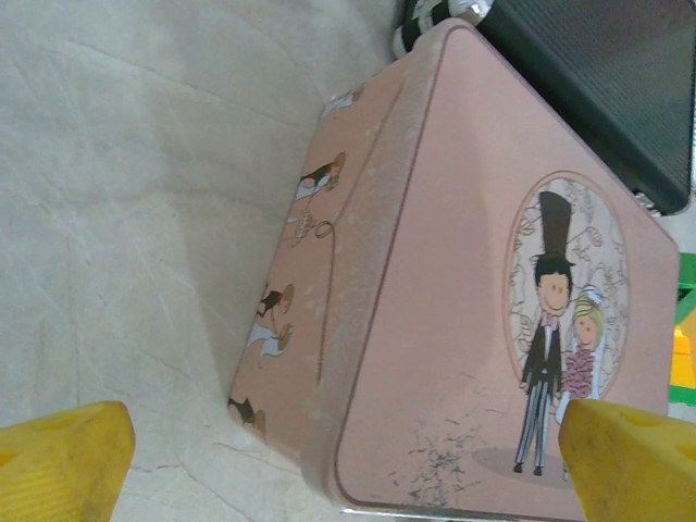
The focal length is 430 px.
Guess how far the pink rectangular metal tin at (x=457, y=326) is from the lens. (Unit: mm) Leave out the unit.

151

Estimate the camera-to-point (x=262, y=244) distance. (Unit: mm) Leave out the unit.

202

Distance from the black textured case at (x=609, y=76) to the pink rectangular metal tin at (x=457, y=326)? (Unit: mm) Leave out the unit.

222

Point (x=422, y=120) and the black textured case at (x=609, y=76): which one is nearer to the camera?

point (x=422, y=120)

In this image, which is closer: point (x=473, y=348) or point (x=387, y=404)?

point (x=387, y=404)

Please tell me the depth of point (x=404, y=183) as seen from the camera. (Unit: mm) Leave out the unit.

141

